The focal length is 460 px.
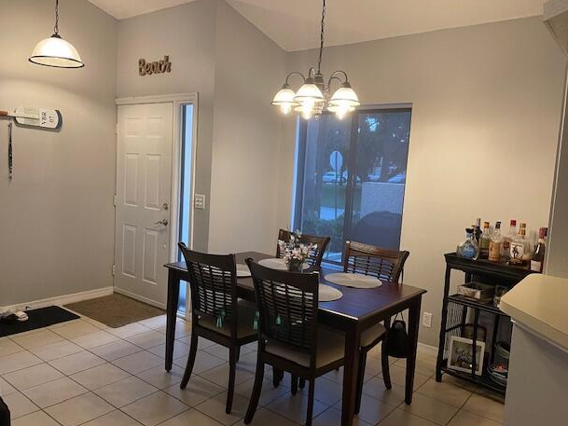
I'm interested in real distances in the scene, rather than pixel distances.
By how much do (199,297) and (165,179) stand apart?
180 centimetres

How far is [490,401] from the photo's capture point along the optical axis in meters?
3.04

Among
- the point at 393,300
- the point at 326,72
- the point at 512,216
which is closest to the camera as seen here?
the point at 393,300

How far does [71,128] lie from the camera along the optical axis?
172 inches

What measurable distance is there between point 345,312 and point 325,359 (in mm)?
308

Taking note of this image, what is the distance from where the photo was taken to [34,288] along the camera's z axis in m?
4.27

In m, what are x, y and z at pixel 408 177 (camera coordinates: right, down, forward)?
(1.03, -0.29, 3.78)

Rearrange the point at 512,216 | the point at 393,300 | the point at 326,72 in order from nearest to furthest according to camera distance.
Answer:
the point at 393,300 < the point at 512,216 < the point at 326,72

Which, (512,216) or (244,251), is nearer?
(512,216)

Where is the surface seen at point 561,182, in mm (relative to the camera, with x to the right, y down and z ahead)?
(1235, -137, 2037)

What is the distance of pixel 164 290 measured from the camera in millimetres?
4457

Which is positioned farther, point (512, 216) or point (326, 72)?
point (326, 72)

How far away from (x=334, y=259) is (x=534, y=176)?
1953 millimetres

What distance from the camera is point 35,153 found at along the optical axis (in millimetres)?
4157

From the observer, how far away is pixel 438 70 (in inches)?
140

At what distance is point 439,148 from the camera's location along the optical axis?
3601 mm

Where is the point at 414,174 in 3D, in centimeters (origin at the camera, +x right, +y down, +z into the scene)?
(107, -31, 374)

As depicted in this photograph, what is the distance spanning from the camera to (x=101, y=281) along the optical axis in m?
4.83

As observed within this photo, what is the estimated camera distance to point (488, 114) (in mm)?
3369

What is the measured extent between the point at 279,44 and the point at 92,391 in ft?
11.0

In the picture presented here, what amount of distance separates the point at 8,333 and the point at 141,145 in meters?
2.02

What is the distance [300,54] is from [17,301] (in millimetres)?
3486

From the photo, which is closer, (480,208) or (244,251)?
(480,208)
